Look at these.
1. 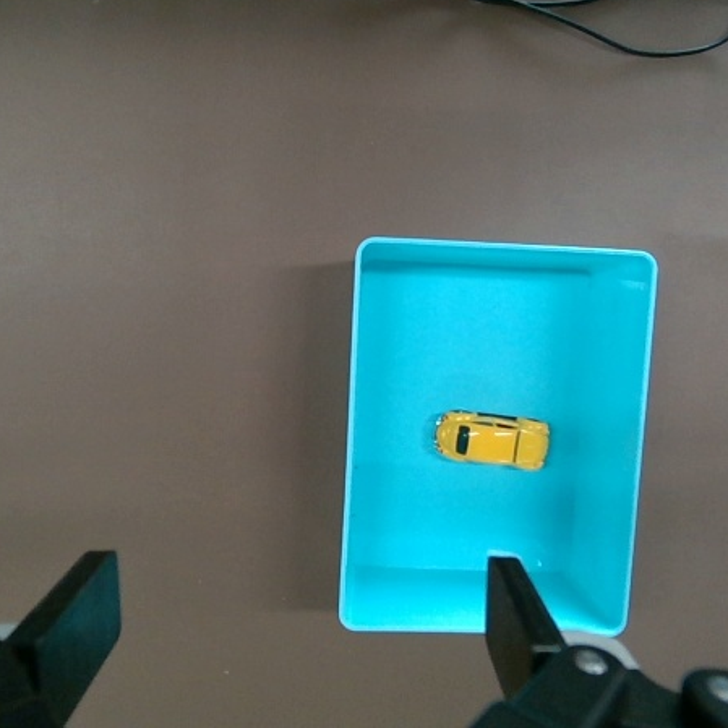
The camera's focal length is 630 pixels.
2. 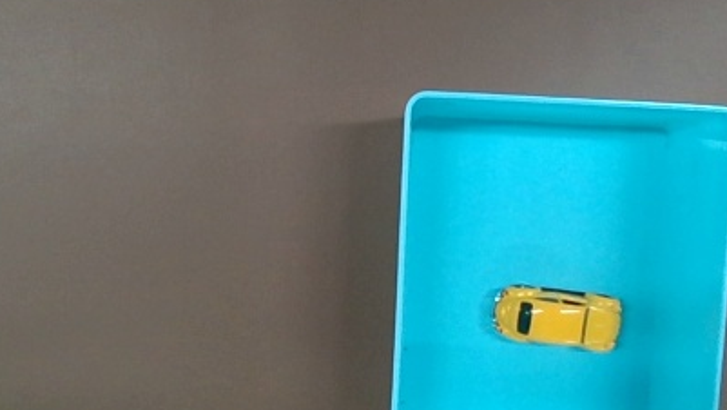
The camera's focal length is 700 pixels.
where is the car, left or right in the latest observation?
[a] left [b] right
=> b
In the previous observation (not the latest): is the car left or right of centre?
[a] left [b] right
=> b
